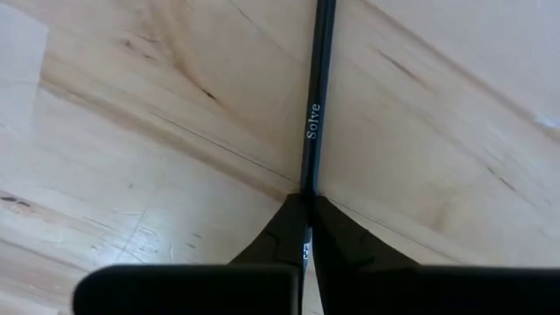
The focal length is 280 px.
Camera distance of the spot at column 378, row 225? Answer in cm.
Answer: 11.3 cm
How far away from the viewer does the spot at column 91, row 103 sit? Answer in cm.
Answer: 9.5 cm
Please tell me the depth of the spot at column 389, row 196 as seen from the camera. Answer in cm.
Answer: 10.7 cm
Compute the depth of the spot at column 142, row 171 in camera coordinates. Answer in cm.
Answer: 10.5 cm
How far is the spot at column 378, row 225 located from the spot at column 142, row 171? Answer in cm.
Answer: 9.3 cm
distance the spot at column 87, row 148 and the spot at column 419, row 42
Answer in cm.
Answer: 11.7 cm
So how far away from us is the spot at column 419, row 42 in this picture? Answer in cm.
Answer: 8.4 cm
